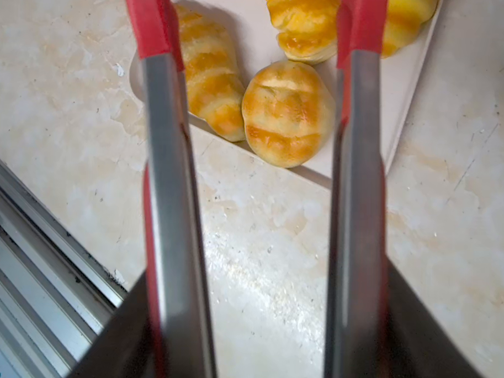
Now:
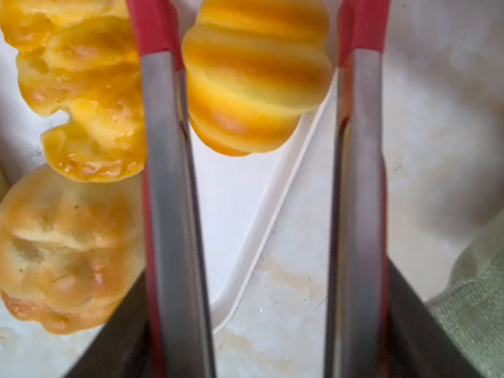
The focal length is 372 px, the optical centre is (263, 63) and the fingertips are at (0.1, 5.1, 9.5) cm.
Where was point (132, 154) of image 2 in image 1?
[323, 33]
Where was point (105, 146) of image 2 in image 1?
[309, 31]
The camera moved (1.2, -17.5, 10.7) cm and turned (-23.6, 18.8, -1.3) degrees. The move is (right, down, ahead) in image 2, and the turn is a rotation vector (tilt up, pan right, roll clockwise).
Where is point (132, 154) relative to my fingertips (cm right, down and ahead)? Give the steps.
Match in image 1: (323, 33)
Lens distortion: small
With the camera's turn undone = (323, 33) rotated by (23.6, -18.8, 1.3) degrees = (200, -138)
Shift in y = -138 - 154 = -292 px
Pixels from centre = -138 - 63 = -201 px
Depth = (focal length · move down - pixels from centre · move ahead) / shift = (372 · (-17.5) - (-201) · 10.7) / (-292) = (-6510 - (-2150.7)) / (-292) = -4359.3 / (-292) = 14.9 cm
Right of the camera ≈ -5.3 cm
Down from the camera ≈ 3.4 cm
Offset = (right, down, depth) - fingertips = (-5.3, 3.4, 14.9) - (0.1, 5.1, 9.5) = (-5.4, -1.7, 5.4) cm
Would the fingertips close on that exact spot? no
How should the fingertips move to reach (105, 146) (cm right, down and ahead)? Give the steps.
Match in image 1: (309, 31)
Lens distortion: small
With the camera's turn undone = (309, 31) rotated by (23.6, -18.8, 1.3) degrees = (184, -143)
Shift in y = -143 - 146 = -289 px
Pixels from centre = -143 - 63 = -206 px
Depth = (focal length · move down - pixels from centre · move ahead) / shift = (372 · (-17.5) - (-206) · 10.7) / (-289) = (-6510 - (-2204.2)) / (-289) = -4305.8 / (-289) = 14.9 cm
Right of the camera ≈ -6.4 cm
Down from the camera ≈ 3.1 cm
Offset = (right, down, depth) - fingertips = (-6.4, 3.1, 14.9) - (0.1, 5.1, 9.5) = (-6.5, -2.0, 5.4) cm
Would the fingertips close on that exact spot? no
